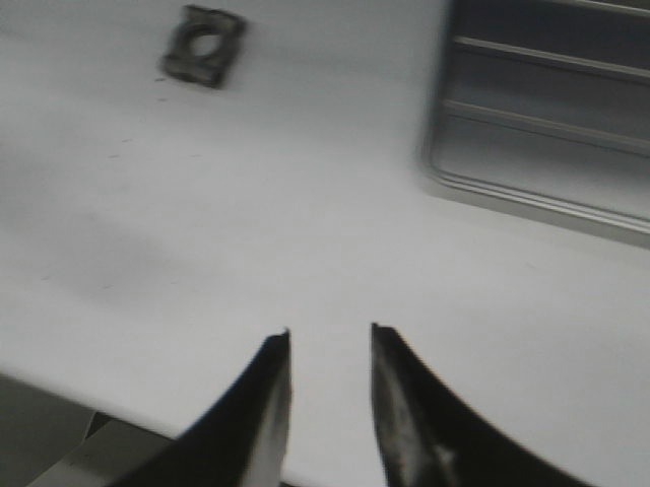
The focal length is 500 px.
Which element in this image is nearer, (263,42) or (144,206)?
(144,206)

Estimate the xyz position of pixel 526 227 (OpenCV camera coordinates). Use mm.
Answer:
(117, -2, 287)

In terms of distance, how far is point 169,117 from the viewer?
1.093 ft

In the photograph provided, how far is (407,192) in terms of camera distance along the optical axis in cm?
30.2

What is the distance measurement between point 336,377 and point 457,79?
196mm

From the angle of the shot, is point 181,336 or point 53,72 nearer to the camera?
point 181,336

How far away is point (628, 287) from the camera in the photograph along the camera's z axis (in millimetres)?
273

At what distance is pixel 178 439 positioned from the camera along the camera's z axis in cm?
7.4

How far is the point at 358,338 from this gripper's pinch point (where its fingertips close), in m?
0.169

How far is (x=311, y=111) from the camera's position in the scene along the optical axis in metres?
0.323

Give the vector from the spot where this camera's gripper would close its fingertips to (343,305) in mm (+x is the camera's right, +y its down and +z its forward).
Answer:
(10, 11, 171)

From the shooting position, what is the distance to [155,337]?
295mm

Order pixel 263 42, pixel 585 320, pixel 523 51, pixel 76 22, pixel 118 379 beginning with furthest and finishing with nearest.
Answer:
pixel 76 22 → pixel 263 42 → pixel 523 51 → pixel 118 379 → pixel 585 320

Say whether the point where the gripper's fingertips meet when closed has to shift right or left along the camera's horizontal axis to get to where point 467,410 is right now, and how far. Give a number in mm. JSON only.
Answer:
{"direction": "right", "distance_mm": 20}

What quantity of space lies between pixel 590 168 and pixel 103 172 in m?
0.299

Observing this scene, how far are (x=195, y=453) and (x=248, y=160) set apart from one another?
26.2 cm

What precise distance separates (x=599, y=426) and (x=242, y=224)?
222 millimetres

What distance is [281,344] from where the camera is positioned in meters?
0.108

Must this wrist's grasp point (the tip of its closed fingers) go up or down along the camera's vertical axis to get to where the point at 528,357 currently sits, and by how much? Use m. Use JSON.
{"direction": "down", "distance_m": 0.035}

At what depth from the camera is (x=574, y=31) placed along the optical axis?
0.314 metres

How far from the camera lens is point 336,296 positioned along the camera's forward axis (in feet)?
0.949

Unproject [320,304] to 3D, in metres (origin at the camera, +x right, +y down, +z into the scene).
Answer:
(-0.001, 0.042, 0.289)

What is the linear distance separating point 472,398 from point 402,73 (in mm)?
200

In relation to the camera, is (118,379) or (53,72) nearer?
(118,379)

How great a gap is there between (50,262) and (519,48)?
0.322m

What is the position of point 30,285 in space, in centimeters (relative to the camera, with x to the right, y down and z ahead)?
(-18.0, 3.3, 31.3)

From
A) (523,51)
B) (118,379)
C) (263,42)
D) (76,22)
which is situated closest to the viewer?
(118,379)
